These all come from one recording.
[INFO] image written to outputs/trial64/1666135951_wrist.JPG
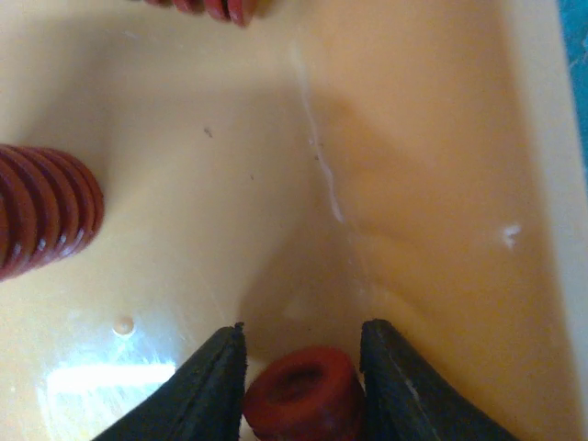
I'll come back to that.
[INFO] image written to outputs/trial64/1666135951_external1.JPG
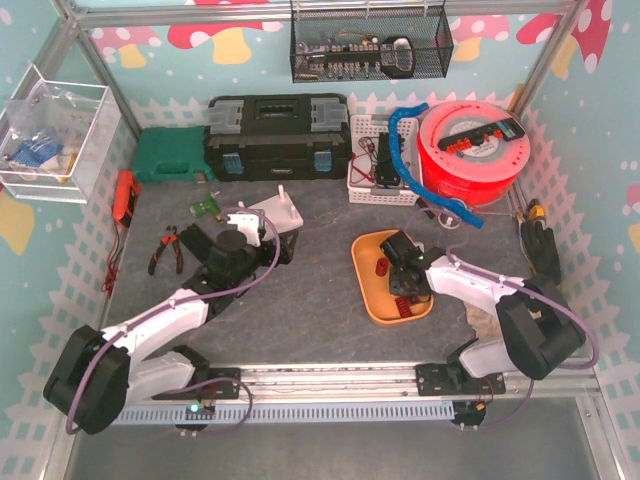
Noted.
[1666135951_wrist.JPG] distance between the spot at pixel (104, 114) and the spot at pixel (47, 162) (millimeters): 20
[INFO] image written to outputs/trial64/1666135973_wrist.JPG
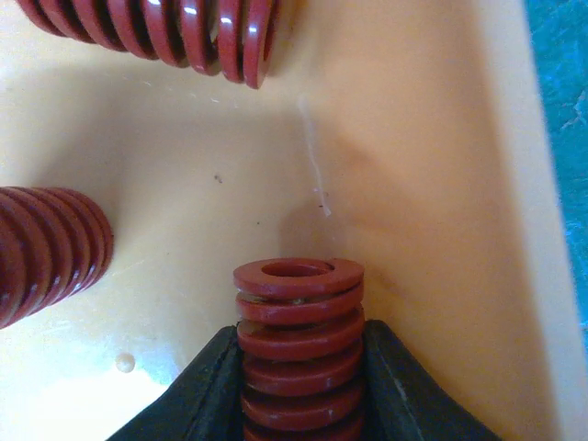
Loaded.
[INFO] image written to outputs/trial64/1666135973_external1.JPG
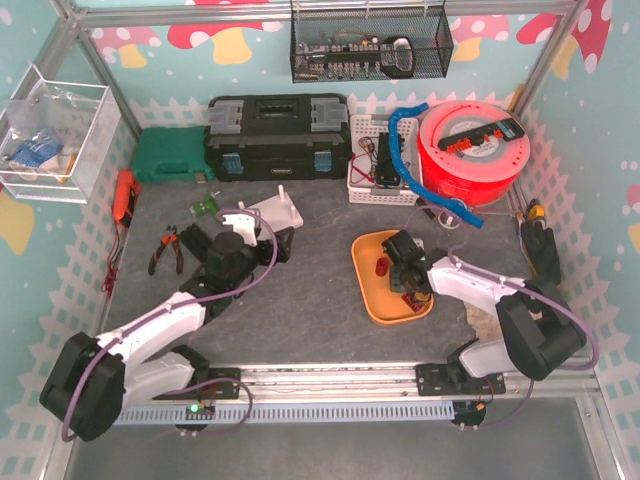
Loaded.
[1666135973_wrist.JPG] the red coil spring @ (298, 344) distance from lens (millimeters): 74
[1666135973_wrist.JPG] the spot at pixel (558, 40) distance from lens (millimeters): 103
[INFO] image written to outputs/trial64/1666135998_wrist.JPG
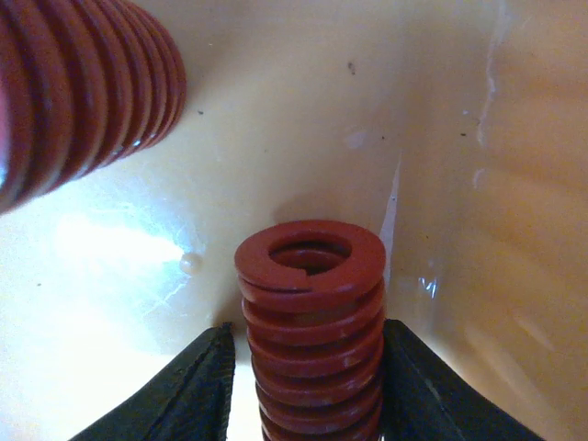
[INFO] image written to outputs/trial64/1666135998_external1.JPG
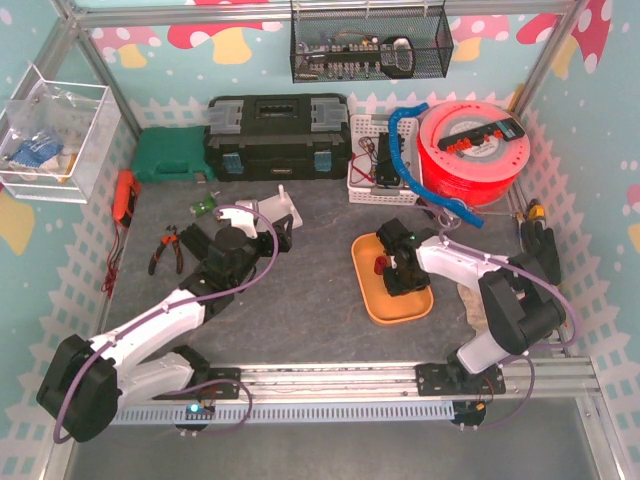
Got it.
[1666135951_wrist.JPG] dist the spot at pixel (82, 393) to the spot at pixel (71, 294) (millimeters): 30
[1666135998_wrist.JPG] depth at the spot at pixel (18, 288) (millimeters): 90
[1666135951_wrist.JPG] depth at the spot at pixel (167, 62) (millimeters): 91
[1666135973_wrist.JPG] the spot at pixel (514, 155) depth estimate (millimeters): 105
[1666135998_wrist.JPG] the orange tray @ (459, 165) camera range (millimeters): 82
